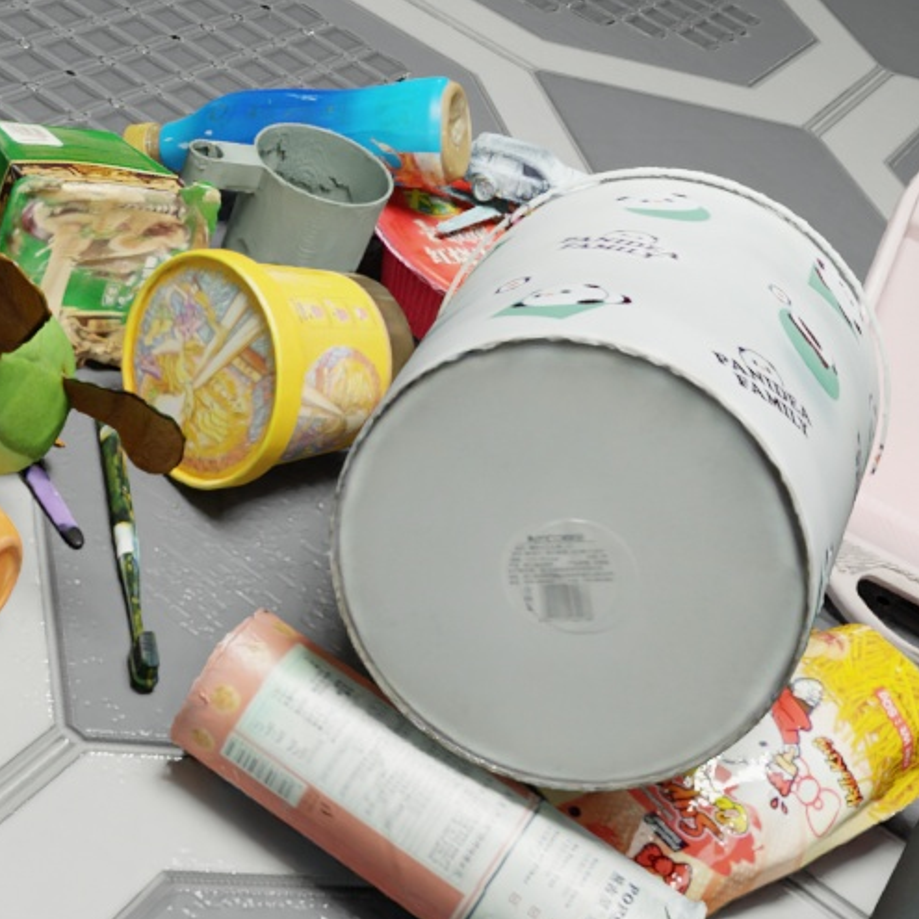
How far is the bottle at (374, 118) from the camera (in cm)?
104.9
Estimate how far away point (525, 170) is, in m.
1.032
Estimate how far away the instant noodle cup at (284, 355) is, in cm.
87.8
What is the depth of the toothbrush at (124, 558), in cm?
80.8
